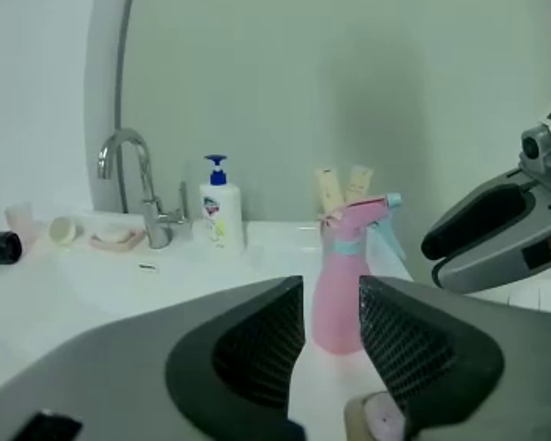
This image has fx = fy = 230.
### From this vantage point, how far off is the point at column 514, row 277? Use inches.
3.8 inches

### What's the range from the camera to the point at column 342, row 16? Use inches.
17.9 inches

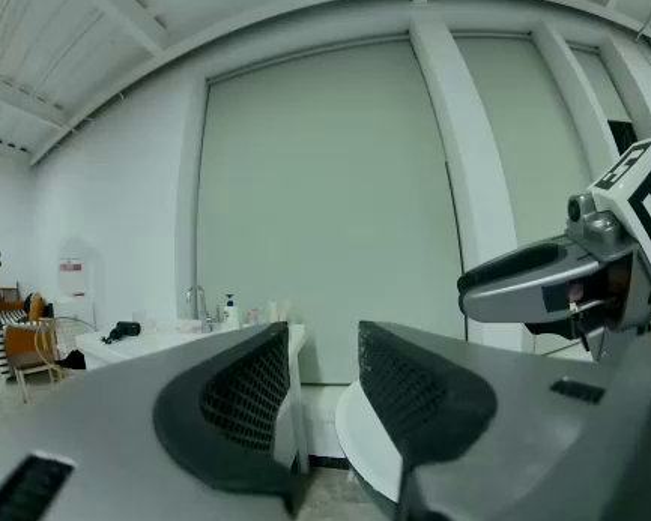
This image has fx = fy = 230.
### From this vantage point, how far off is the point at column 182, row 173? Use inches.
49.8 inches

### What's the range from the camera to the point at column 323, row 173? Use inches.
48.3 inches

